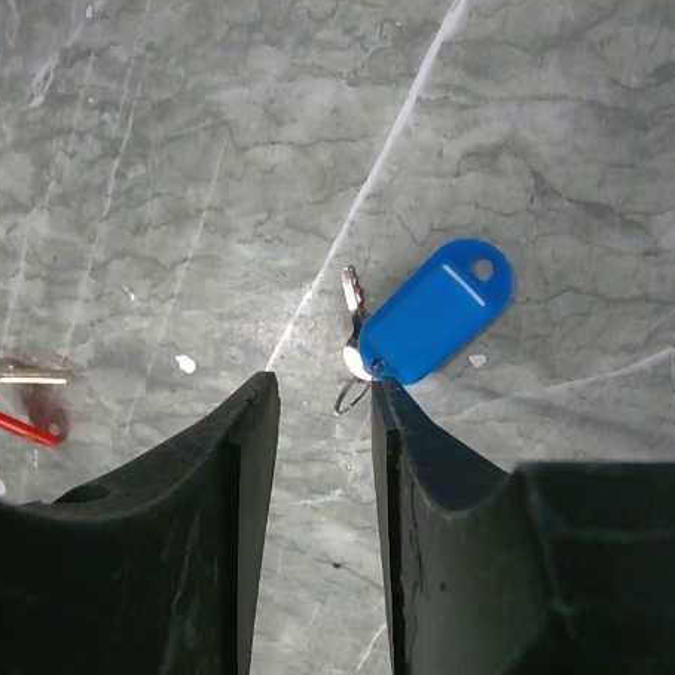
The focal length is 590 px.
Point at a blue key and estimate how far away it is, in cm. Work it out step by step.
Location: (463, 287)
Opposite edges: (375, 375), (498, 252)
Apparent span = √((498 - 375)² + (375 - 252)²) = 174 px
True span ≈ 4.7 cm
Depth = focal length · true span / apparent span = 590 · 4.7 / 174 = 15.9 cm
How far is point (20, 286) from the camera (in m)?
0.218
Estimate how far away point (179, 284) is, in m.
0.187
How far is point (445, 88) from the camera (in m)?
0.136
